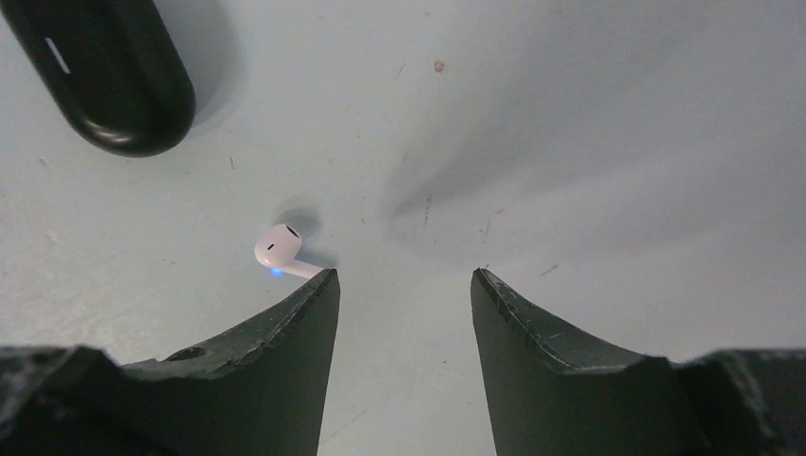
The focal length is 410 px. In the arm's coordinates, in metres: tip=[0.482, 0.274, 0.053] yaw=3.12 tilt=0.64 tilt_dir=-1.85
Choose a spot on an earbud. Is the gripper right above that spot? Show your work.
Earbud: pixel (278, 246)
Going straight down, the gripper lands at: (393, 251)
Offset right in the image ~ -0.048 m
Offset up in the image ~ 0.005 m
Image right, in the arm's axes = (cos(yaw), sin(yaw)) = (cos(3.12), sin(3.12)) = (-1.000, 0.022)
Image up, in the arm's axes = (-sin(yaw), cos(yaw)) = (-0.022, -1.000)
Move = offset right * image right + offset up * image up = -0.048 * (-1.000, 0.022) + 0.005 * (-0.022, -1.000) = (0.048, -0.006) m
Goal = tip + move = (0.482, 0.274) + (0.048, -0.006) = (0.530, 0.268) m
Distance to move = sqrt(0.048**2 + (-0.006)**2) = 0.048 m
Lined up (within 0.02 m)? 0.048 >= 0.02, so no
